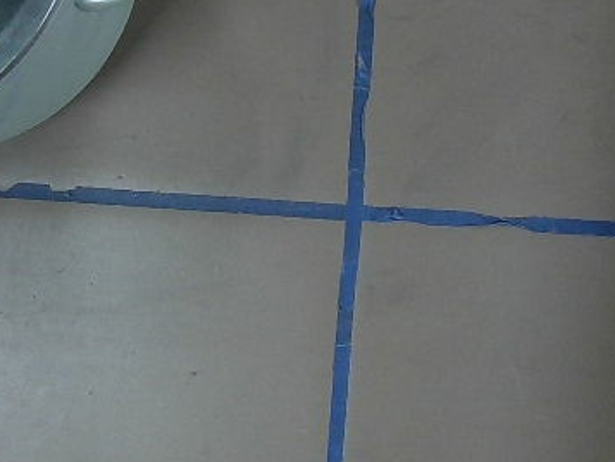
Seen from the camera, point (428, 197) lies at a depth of 49.6 cm.
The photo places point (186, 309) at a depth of 50.4 cm.
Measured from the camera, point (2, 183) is 49.3 cm away.
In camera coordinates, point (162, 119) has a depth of 48.9 cm.
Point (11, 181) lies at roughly 49.3 cm from the camera.
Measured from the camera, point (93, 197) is 49.5 cm away.
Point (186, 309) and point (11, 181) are 13.6 cm apart.
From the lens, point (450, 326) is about 50.5 cm away.
